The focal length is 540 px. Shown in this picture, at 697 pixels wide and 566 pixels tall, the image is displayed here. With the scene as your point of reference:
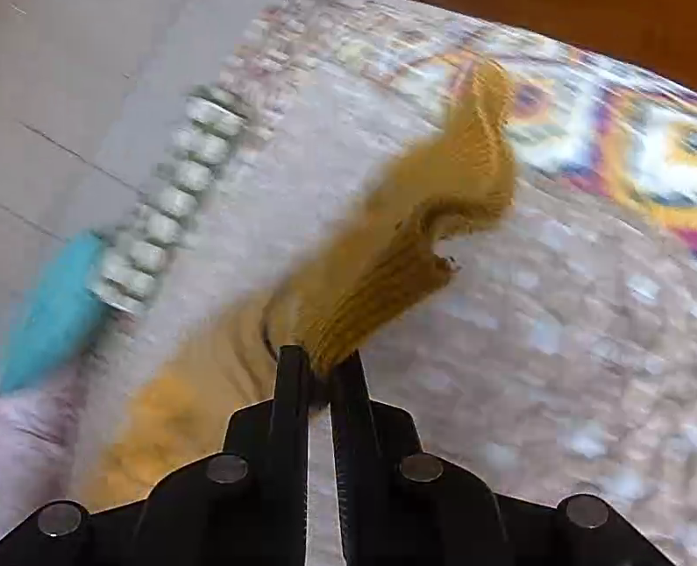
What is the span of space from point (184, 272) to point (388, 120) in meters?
0.408

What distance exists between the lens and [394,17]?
57.9 centimetres

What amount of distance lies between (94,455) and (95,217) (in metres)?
1.867

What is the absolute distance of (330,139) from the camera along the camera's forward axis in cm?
52.3

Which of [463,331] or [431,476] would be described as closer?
[431,476]

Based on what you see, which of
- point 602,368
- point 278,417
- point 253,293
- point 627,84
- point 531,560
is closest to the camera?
point 531,560

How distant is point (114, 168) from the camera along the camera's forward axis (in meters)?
2.221

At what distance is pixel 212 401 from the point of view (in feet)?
1.568

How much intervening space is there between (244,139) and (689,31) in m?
0.880

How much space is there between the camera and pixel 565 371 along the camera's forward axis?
0.233 m

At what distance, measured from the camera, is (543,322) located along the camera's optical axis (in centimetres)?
25.2

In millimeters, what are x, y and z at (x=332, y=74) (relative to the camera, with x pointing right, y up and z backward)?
(-17, 252, -618)

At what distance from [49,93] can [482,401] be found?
2.328 meters

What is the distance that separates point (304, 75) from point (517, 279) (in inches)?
21.03

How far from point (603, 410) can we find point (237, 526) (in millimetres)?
188

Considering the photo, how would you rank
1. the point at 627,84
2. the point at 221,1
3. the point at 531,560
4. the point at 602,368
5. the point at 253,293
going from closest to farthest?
the point at 531,560 < the point at 602,368 < the point at 627,84 < the point at 253,293 < the point at 221,1

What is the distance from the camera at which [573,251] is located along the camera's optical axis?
10.06 inches

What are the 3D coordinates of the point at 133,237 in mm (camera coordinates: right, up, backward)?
(-354, 71, -839)

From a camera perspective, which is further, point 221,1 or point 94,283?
point 221,1

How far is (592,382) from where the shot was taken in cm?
22.2

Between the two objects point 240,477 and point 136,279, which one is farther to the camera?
point 136,279

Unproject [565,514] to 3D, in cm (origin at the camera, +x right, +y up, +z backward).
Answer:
(3.3, -3.6, -7.2)

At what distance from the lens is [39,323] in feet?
3.022
